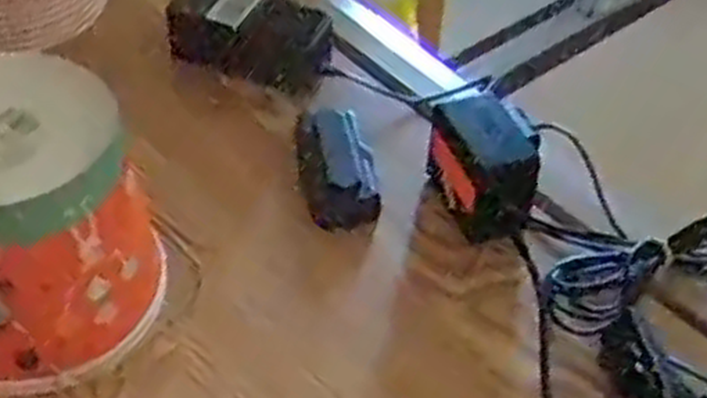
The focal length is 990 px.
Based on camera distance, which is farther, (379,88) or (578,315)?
(379,88)

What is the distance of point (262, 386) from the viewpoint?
61.1 centimetres

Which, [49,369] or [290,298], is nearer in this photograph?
[49,369]

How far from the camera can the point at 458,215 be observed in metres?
0.697

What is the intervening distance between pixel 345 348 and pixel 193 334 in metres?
0.098

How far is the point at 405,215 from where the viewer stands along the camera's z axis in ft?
2.300

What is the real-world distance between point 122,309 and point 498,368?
235 millimetres

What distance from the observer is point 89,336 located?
576 millimetres

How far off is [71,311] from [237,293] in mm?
133

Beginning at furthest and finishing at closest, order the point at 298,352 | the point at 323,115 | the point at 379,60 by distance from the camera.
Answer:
the point at 379,60
the point at 323,115
the point at 298,352

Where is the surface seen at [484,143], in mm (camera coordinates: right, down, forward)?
(92, -39, 695)

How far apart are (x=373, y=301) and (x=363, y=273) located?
2.5cm

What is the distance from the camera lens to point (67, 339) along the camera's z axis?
56.9cm

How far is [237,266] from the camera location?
676 millimetres

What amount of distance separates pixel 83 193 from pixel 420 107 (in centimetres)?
32.2

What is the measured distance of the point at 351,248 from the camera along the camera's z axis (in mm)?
692

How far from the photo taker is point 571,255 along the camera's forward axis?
2.196 ft

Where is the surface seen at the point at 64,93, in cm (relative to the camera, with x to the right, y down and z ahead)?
(-17.0, -6.2, 57.5)

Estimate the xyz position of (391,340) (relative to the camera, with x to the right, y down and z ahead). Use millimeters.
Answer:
(24, 91, 638)

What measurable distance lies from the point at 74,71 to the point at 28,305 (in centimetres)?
14.1

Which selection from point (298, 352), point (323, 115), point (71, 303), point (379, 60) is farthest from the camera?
point (379, 60)

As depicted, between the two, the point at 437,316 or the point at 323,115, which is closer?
the point at 437,316

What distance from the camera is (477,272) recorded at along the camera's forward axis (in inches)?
26.17
